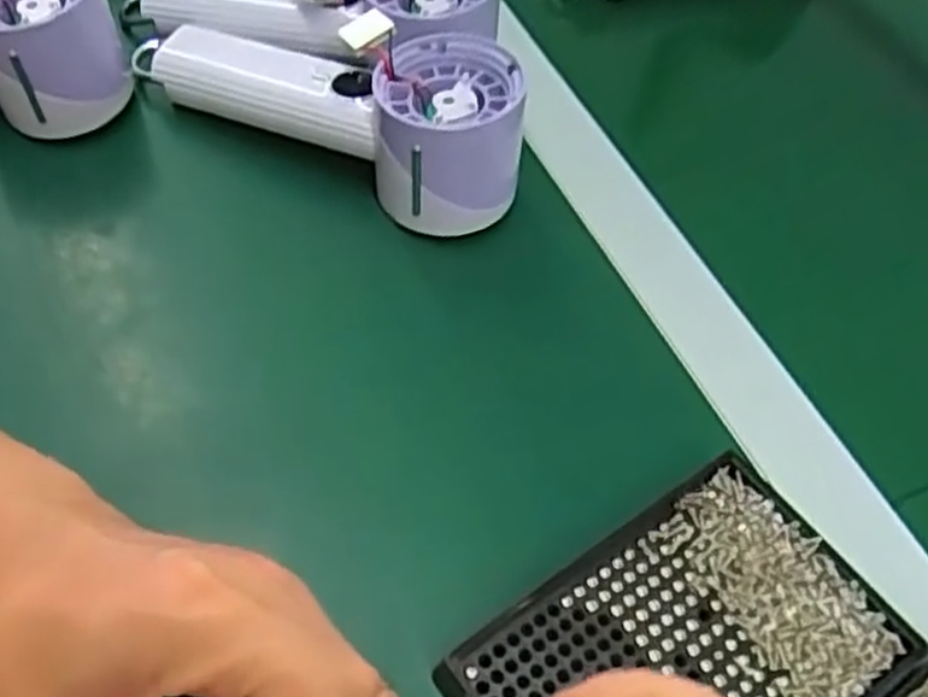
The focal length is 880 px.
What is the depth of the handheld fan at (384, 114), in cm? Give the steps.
Edge pixels: (176, 28), (509, 208)
Physical size ≈ 17.0 cm
Size in the image = √((509 − 176)² + (208 − 28)²) = 379 px
Distance from the camera = focal length × physical size / size in the image = 880 × 17.0 / 379 = 39.5 cm
